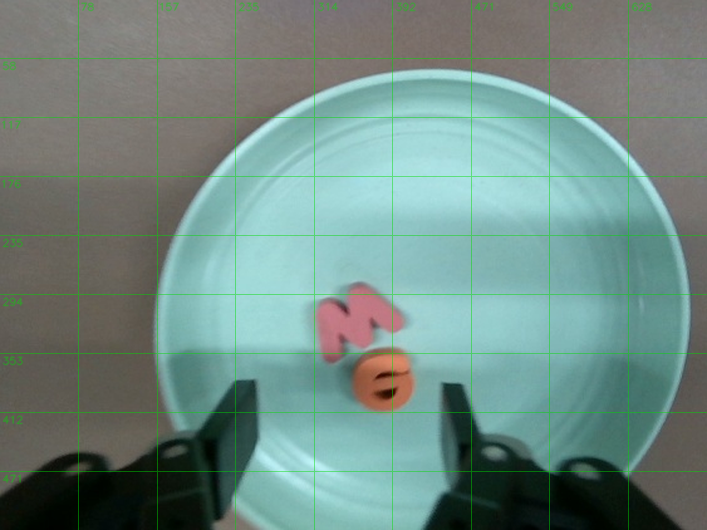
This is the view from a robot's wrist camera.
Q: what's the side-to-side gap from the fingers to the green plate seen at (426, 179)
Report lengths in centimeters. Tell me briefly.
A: About 2.8 centimeters to the right.
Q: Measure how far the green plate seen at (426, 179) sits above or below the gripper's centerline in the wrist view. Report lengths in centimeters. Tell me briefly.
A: A correction of 7.6 centimeters up.
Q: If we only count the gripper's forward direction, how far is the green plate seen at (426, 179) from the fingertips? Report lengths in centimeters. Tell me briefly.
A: 3.4 centimeters in the pointing direction.
